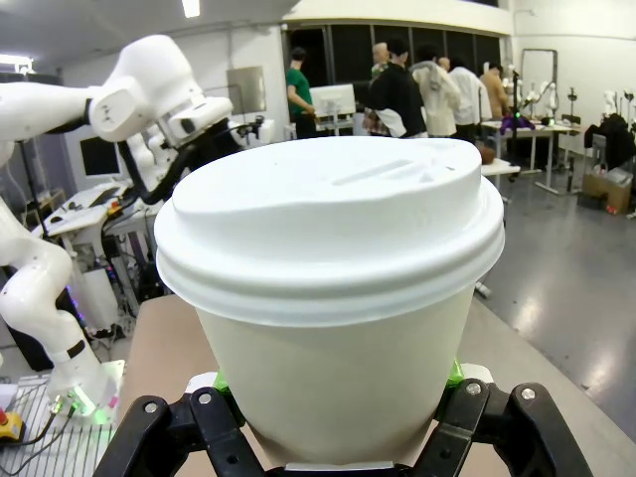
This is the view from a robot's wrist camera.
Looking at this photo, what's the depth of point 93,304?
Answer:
Looking through the camera, point 93,304 is about 2137 millimetres away.
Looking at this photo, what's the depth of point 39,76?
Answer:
Looking through the camera, point 39,76 is about 3829 millimetres away.
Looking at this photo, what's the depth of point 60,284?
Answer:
Looking through the camera, point 60,284 is about 658 millimetres away.
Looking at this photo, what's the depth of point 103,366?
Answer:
Looking through the camera, point 103,366 is about 870 millimetres away.
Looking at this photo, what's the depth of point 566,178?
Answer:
Looking through the camera, point 566,178 is about 4404 millimetres away.
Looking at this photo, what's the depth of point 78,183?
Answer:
Looking through the camera, point 78,183 is about 5185 millimetres away.
